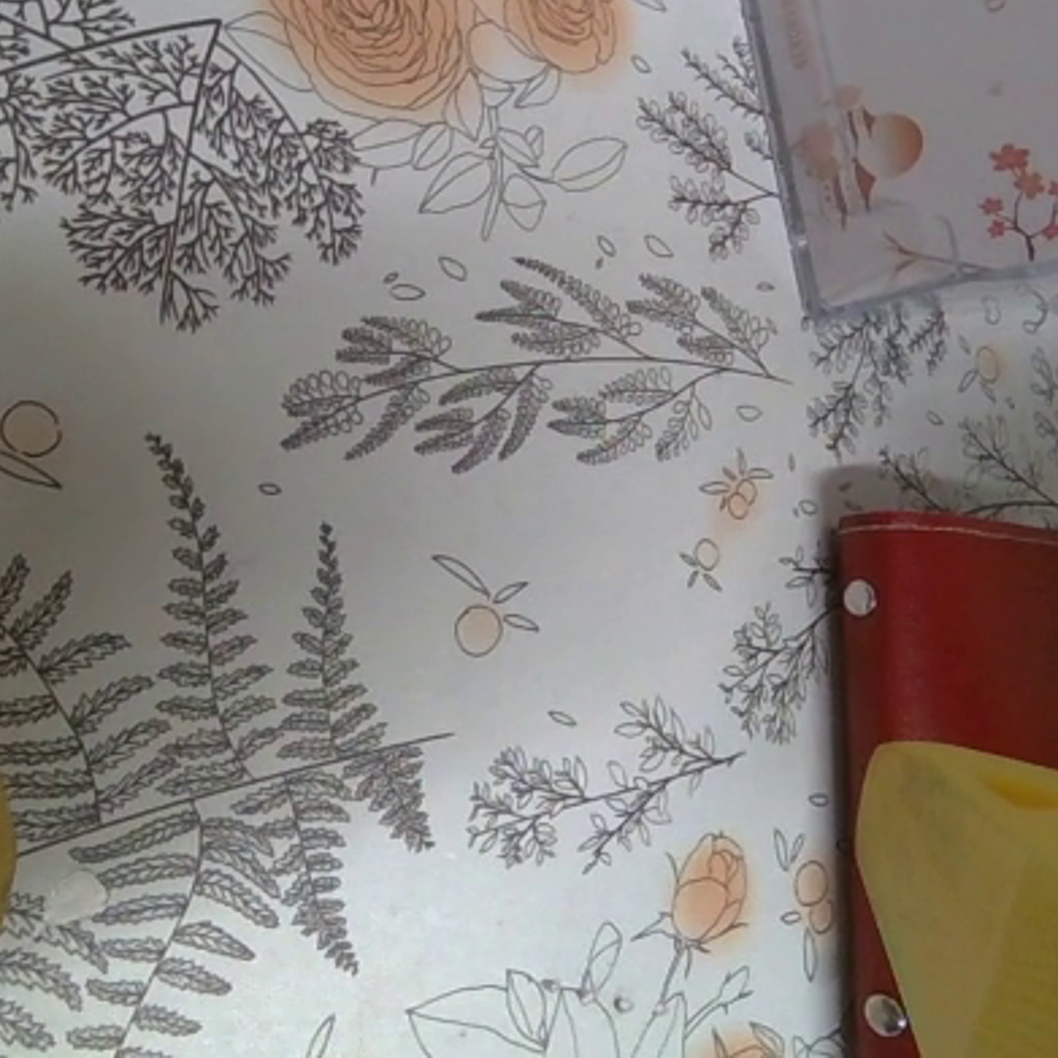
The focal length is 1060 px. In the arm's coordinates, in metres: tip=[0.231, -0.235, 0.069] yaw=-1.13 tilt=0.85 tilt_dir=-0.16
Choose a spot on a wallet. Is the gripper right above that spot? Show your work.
Wallet: at (970, 623)
Going straight down, the gripper lands at: (209, 748)
Error right in the image ~ 0.141 m
Error up in the image ~ 0.014 m
Image right, in the arm's axes = (cos(yaw), sin(yaw)) = (cos(-1.13), sin(-1.13)) = (0.427, -0.904)
Image up, in the arm's axes = (-sin(yaw), cos(yaw)) = (0.904, 0.427)
Move = error right * image right + error up * image up = 0.141 * (0.427, -0.904) + 0.014 * (0.904, 0.427) = (0.073, -0.121) m
New position = tip + move = (0.231, -0.235) + (0.073, -0.121) = (0.304, -0.356) m
Length of the move = sqrt(0.073**2 + (-0.121)**2) = 0.141 m
Lined up (within 0.02 m)? 0.141 >= 0.02, so no
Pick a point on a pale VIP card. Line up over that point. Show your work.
Pale VIP card: at (964, 117)
Going straight down, the gripper lands at: (209, 748)
Error right in the image ~ 0.138 m
Error up in the image ~ 0.111 m
Image right, in the arm's axes = (cos(yaw), sin(yaw)) = (cos(-1.13), sin(-1.13)) = (0.427, -0.904)
Image up, in the arm's axes = (-sin(yaw), cos(yaw)) = (0.904, 0.427)
Move = error right * image right + error up * image up = 0.138 * (0.427, -0.904) + 0.111 * (0.904, 0.427) = (0.159, -0.077) m
New position = tip + move = (0.231, -0.235) + (0.159, -0.077) = (0.390, -0.312) m
Length of the move = sqrt(0.159**2 + (-0.077)**2) = 0.177 m
Lined up before the move (within 0.02 m)? 0.177 >= 0.02, so no
